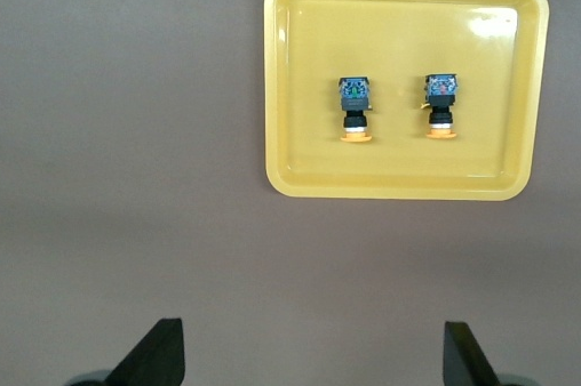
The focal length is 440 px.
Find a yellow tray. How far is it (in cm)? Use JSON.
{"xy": [394, 31], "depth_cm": 54.3}
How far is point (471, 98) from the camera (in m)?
0.564
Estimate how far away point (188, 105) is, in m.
0.556
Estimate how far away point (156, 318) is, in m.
0.617
